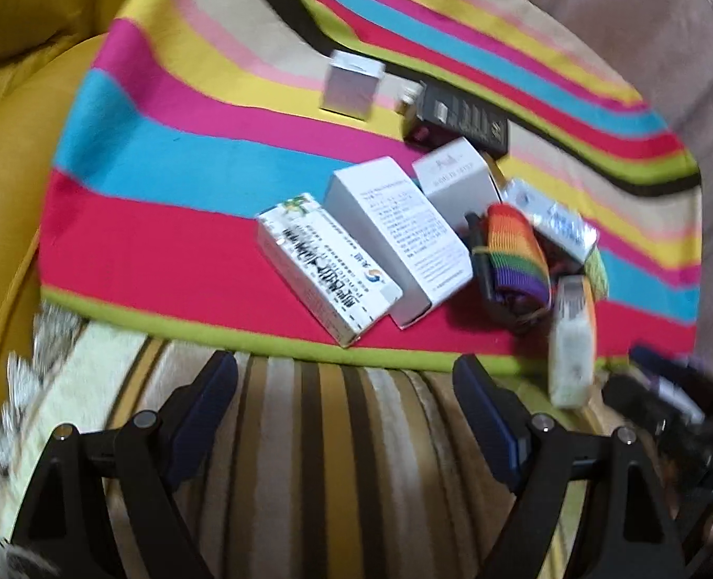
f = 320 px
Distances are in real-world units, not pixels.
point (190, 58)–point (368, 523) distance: 296 mm
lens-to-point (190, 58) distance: 174 mm
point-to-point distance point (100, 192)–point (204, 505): 180 mm
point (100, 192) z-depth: 146 mm
